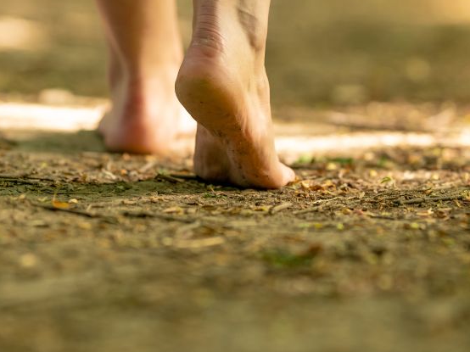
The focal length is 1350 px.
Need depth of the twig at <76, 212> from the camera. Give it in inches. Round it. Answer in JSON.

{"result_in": 46}

